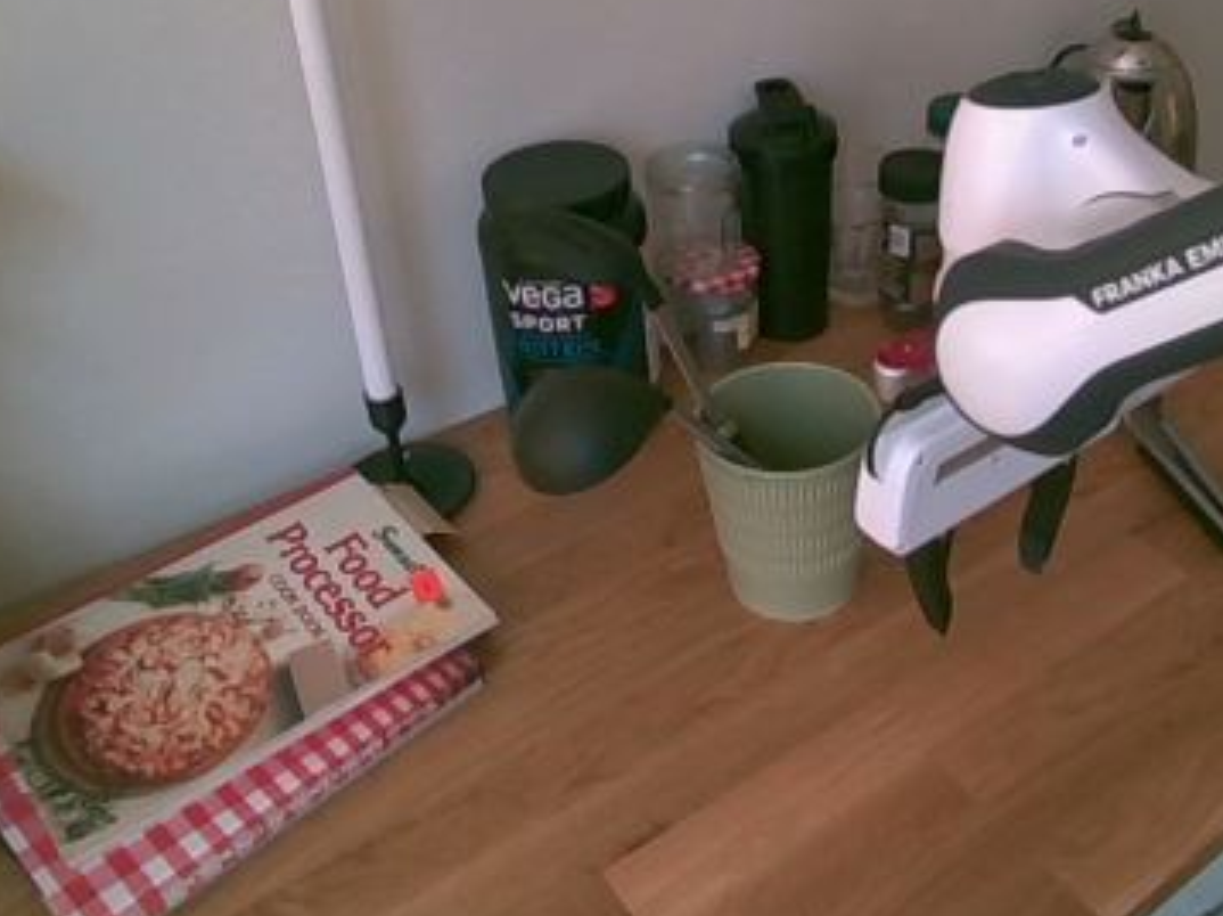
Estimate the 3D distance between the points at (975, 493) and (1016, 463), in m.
0.034
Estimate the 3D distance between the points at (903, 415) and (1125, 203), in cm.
16.9
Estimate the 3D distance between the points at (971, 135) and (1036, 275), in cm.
12.9
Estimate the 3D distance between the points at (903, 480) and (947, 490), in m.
0.041
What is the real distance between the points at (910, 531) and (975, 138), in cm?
22.4
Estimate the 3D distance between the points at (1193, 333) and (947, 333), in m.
0.120
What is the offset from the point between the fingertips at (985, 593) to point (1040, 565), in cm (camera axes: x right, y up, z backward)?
3.7, 1.5, -1.2
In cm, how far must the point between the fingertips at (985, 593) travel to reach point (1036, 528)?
5.3
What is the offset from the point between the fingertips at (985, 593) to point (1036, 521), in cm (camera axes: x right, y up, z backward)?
3.3, 4.6, 0.0
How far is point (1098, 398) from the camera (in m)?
0.569
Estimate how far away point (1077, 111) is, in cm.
66.2
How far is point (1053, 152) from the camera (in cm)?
66.4
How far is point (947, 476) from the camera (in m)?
0.752
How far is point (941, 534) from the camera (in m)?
0.783
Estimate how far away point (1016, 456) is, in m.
0.787
